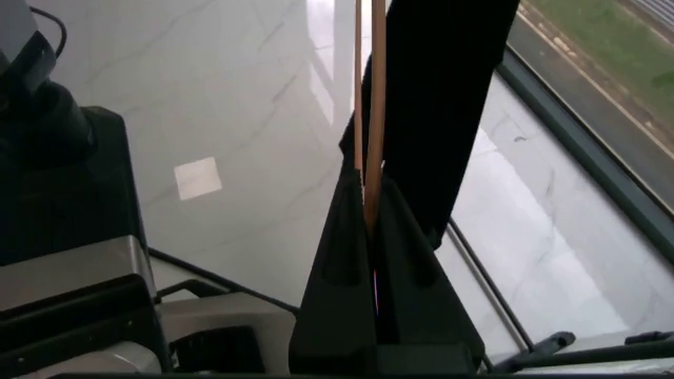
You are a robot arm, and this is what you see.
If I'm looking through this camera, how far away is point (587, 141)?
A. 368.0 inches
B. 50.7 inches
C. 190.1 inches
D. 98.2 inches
B
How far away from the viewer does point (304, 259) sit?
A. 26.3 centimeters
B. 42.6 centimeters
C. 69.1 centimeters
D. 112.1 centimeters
D
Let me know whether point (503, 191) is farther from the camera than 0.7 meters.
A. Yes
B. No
A
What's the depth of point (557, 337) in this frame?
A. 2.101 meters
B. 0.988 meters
B
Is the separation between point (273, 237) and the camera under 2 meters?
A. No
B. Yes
B
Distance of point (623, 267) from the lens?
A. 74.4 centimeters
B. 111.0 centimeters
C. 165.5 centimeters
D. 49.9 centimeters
B
